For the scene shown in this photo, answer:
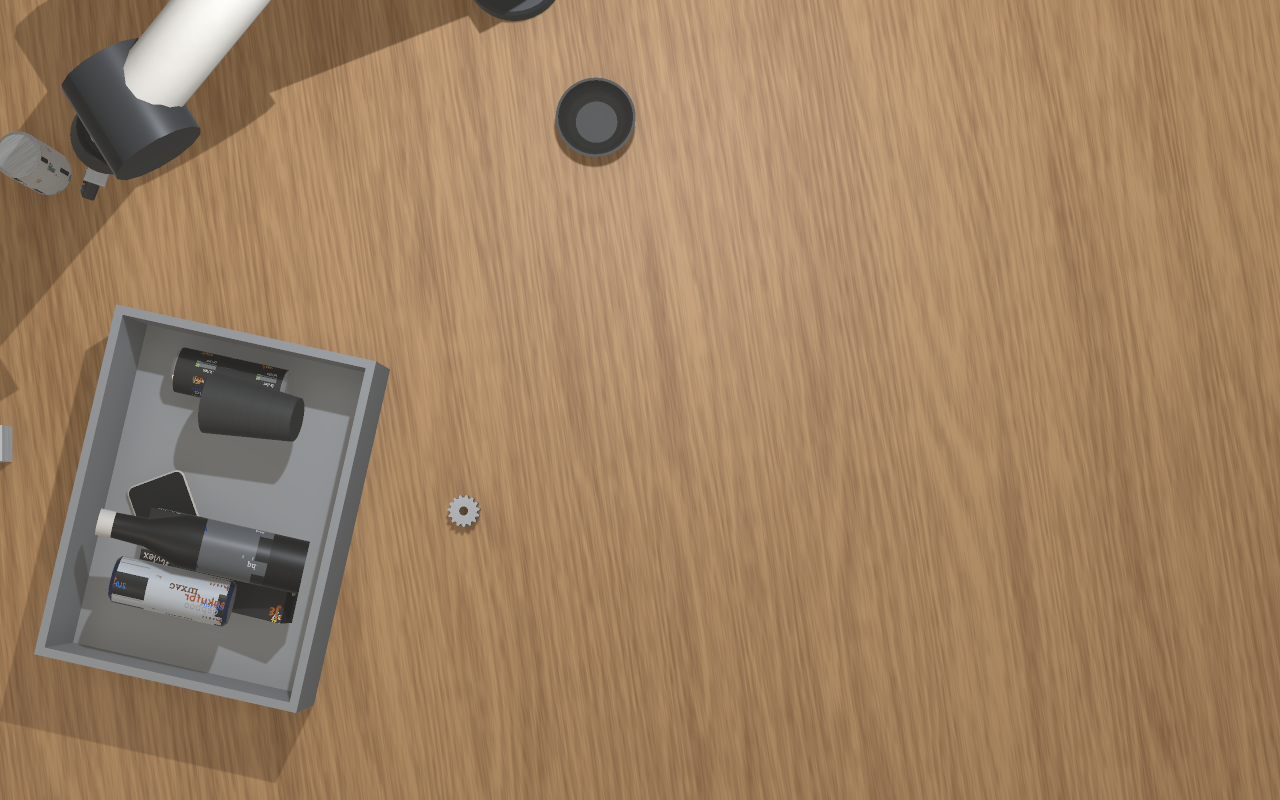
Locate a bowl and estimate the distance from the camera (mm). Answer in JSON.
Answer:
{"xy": [595, 117], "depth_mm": 2635}

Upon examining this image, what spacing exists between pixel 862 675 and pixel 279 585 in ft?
2.215

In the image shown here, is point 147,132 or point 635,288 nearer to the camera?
point 147,132

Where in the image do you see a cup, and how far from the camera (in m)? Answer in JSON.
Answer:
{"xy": [248, 410], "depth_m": 2.506}

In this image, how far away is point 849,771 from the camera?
8.489ft

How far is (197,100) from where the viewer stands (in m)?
2.650

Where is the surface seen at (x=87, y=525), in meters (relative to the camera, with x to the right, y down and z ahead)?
(-0.631, 0.143, 2.561)

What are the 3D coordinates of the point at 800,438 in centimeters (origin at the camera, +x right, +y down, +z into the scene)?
(18.7, 4.5, 261.2)

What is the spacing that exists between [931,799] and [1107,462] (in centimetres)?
44.0

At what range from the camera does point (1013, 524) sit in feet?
8.534

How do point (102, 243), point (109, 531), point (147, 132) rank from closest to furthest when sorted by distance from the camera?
point (147, 132), point (109, 531), point (102, 243)

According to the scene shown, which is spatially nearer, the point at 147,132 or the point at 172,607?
the point at 147,132

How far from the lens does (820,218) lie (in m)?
2.627

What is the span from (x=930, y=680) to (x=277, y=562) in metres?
0.759

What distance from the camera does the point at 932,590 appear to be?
2.598m

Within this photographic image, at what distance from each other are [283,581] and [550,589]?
1.035 feet

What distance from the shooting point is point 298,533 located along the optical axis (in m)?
2.613

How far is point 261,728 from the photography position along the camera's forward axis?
260.3 centimetres

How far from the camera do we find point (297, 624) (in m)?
2.607
